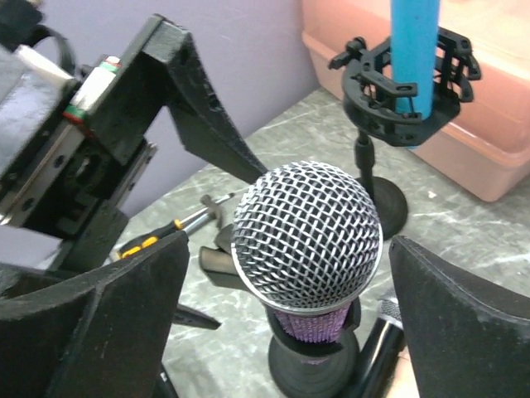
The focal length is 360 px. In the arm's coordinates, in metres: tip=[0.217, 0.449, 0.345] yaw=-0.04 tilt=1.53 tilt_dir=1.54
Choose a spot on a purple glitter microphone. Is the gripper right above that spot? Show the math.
Purple glitter microphone: pixel (308, 234)
Spot straight below the gripper: (357, 383)
Error right in the picture ≈ 0.012 m, ignoring height (the point only appears left of the landing spot because of the viewpoint)
Error up in the picture ≈ -0.011 m, ignoring height (the point only appears above the landing spot because of the viewpoint)
Picture right, in the arm's axes = (cos(yaw), sin(yaw)) = (cos(-0.04), sin(-0.04)) = (0.999, -0.040)
Picture up, in the arm's axes = (-sin(yaw), cos(yaw)) = (0.040, 0.999)
Move = error right × picture right + error up × picture up = 0.012 × (0.999, -0.040) + (-0.011) × (0.040, 0.999) = (0.012, -0.011) m
Goal = tip + move = (0.217, 0.449) + (0.012, -0.011) = (0.229, 0.438) m
Length of the move = √(0.012² + (-0.011)²) = 0.016 m
Lined up (within 0.02 m)? 0.016 < 0.02, so yes
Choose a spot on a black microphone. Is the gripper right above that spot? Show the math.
Black microphone: pixel (376, 362)
Spot straight below the gripper: (357, 383)
Error right in the picture ≈ 0.021 m
Error up in the picture ≈ 0.019 m
Picture right, in the arm's axes = (cos(yaw), sin(yaw)) = (cos(-0.04), sin(-0.04)) = (0.999, -0.040)
Picture up, in the arm's axes = (-sin(yaw), cos(yaw)) = (0.040, 0.999)
Move = error right × picture right + error up × picture up = 0.021 × (0.999, -0.040) + 0.019 × (0.040, 0.999) = (0.022, 0.018) m
Goal = tip + move = (0.217, 0.449) + (0.022, 0.018) = (0.239, 0.467) m
Length of the move = √(0.022² + 0.018²) = 0.028 m
Lined up (within 0.02 m)? 0.028 ≥ 0.02, so no
